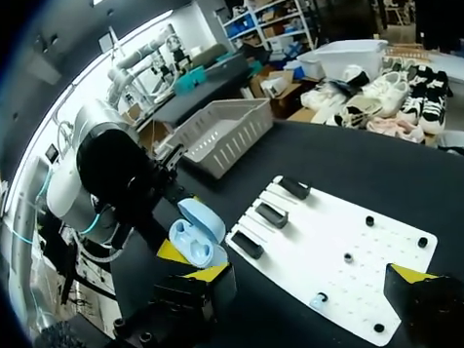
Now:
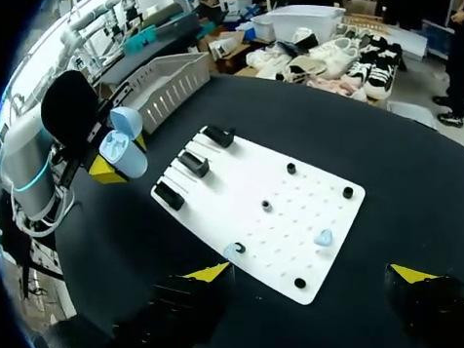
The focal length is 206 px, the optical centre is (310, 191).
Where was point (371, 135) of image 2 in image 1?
[439, 181]
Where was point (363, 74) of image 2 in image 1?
[417, 109]
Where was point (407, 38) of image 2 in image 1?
[449, 62]
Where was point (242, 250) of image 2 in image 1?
[325, 299]
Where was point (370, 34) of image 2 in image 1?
[416, 64]
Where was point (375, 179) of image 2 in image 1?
[444, 226]
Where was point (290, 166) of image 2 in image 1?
[368, 219]
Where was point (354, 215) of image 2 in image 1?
[428, 263]
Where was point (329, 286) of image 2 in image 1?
[404, 329]
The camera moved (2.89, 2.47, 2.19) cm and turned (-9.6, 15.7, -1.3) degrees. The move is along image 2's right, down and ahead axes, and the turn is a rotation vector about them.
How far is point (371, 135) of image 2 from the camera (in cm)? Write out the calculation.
Match in image 1: (439, 181)
Lens distortion: too large to triangulate
Estimated depth ~ 31.4 cm
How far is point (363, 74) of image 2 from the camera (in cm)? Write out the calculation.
Match in image 1: (417, 109)
Lens distortion: too large to triangulate
Estimated depth ~ 72.4 cm
